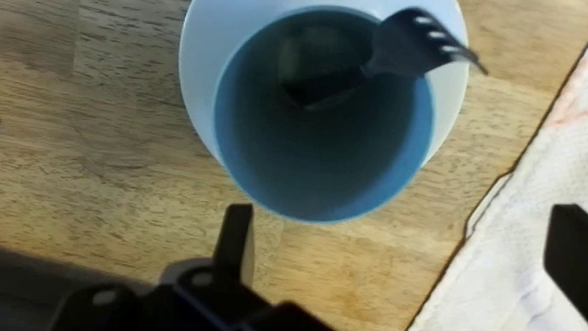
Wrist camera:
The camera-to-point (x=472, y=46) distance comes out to 33.4cm.
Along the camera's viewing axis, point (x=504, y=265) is 38.1cm out.
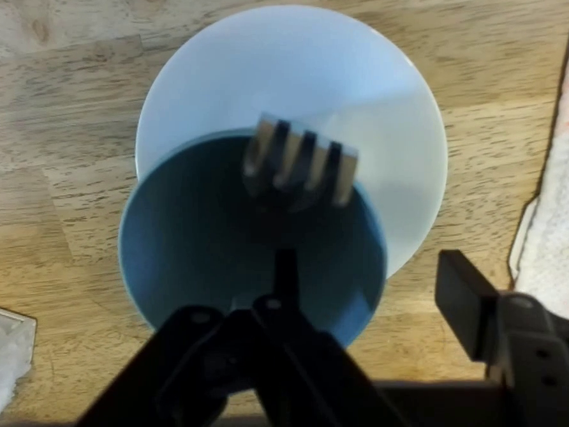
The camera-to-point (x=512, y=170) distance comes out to 26.7cm.
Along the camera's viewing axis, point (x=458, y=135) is 26.3cm out.
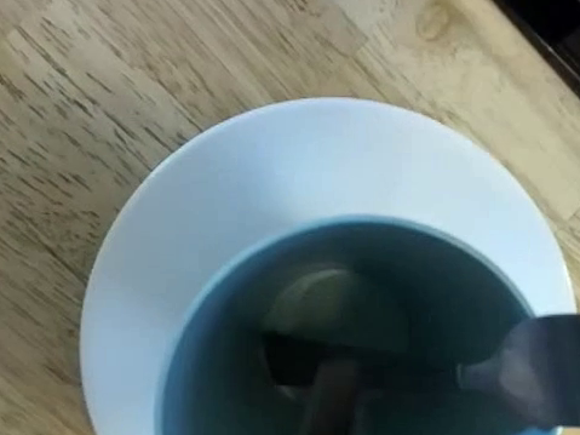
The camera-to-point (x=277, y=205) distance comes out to 31.9cm.
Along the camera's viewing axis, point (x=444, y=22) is 32.7cm out.
